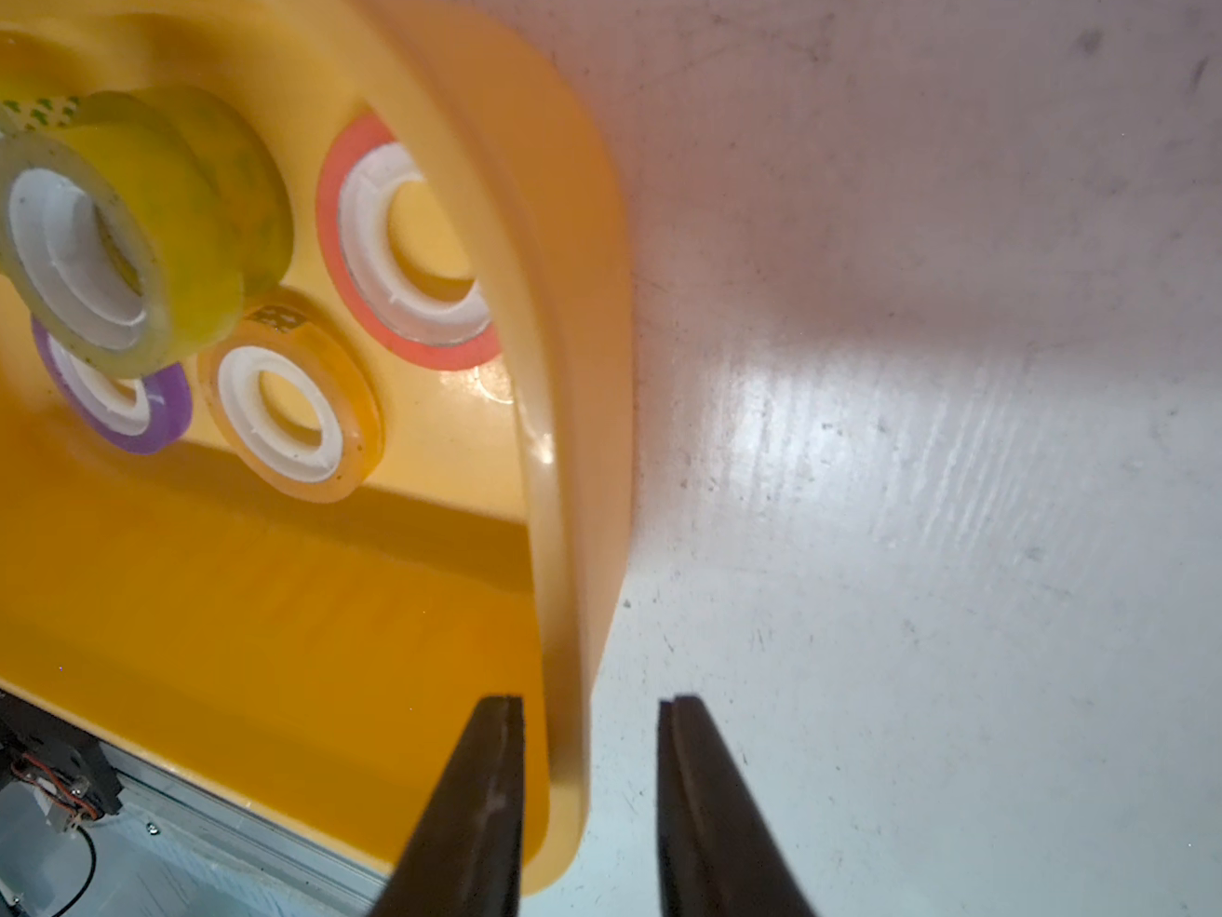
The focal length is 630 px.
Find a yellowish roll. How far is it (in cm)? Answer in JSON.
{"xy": [126, 195], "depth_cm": 12.7}
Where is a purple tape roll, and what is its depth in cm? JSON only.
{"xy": [144, 423], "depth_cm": 19.7}
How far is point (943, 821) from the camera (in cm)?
16.4
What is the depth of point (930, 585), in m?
0.135
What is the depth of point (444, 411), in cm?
16.5
